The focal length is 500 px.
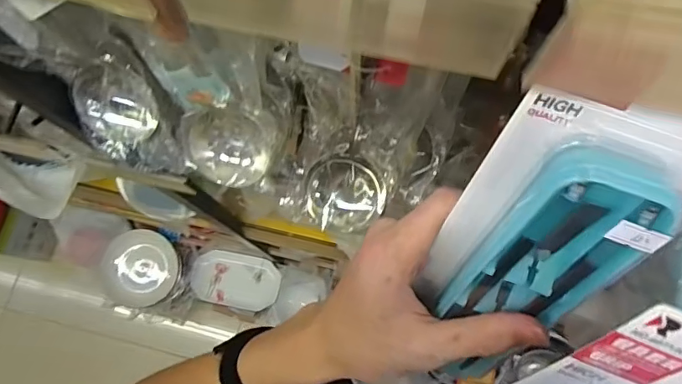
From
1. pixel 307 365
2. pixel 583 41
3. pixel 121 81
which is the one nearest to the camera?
pixel 583 41

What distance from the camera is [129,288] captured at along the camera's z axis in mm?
1456

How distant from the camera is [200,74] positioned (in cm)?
34.2

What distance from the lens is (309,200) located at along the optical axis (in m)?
0.438

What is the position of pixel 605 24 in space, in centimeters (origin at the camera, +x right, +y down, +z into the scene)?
(8.5, -5.4, 16.2)

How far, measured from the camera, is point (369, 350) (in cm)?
29.3

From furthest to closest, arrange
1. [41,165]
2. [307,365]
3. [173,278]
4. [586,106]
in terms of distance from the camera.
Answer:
[173,278] > [41,165] > [307,365] > [586,106]

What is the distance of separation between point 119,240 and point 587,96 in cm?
145.9

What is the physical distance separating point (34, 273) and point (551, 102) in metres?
1.861

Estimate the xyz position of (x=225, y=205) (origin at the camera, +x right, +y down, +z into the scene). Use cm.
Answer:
(-21.9, 2.6, 95.4)

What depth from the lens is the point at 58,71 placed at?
0.379 m

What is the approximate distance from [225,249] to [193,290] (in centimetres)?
15.2

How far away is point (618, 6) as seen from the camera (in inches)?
6.19

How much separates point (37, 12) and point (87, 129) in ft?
0.524

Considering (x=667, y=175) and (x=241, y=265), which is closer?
(x=667, y=175)

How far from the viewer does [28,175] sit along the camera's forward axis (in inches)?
38.11

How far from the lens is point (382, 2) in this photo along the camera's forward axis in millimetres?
253

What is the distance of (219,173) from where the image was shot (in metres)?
0.457

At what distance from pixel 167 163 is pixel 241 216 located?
20.74 inches

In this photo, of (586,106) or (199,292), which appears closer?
(586,106)

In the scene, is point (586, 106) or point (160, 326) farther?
point (160, 326)

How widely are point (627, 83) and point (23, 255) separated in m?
1.793

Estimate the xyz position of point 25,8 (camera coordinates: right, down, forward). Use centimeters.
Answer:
(-17.7, -10.3, 28.1)
